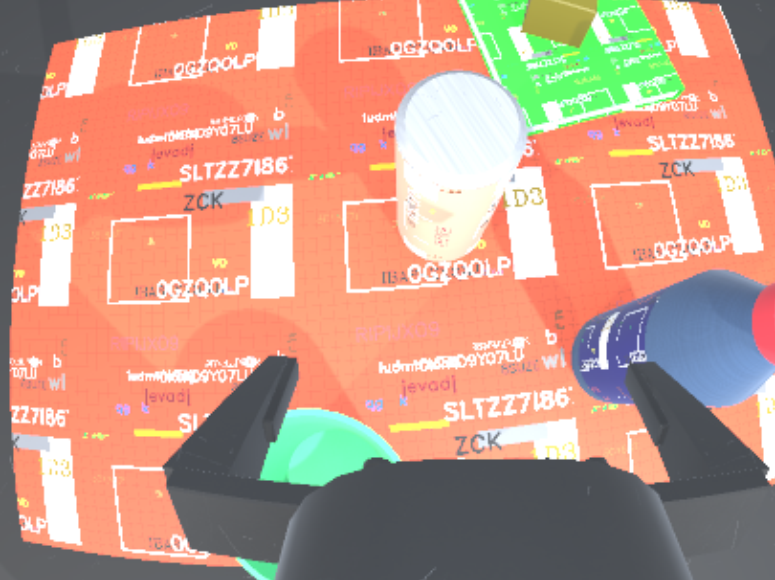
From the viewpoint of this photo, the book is 14 in away.
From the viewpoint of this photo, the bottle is 7 in away.
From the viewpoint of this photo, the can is 8 in away.
